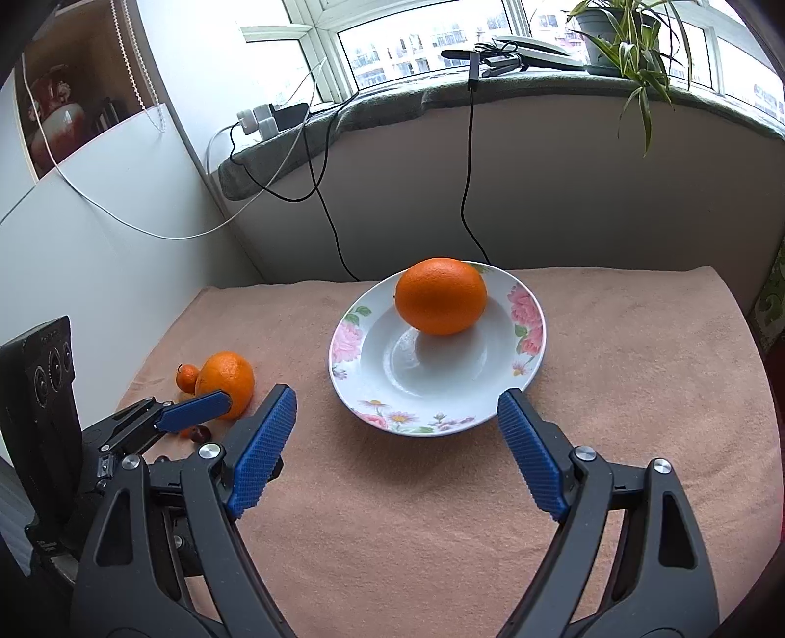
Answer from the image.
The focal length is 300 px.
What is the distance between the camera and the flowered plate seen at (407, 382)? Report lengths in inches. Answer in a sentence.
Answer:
From the viewpoint of this photo, the flowered plate seen at (407, 382) is 9.6 in away.
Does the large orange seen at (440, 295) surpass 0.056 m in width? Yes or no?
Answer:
yes
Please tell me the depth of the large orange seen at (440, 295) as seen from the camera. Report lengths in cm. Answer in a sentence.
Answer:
The camera sees the large orange seen at (440, 295) at a depth of 23.1 cm.
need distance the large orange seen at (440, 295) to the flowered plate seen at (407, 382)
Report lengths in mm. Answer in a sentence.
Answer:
The large orange seen at (440, 295) and the flowered plate seen at (407, 382) are 75 mm apart.
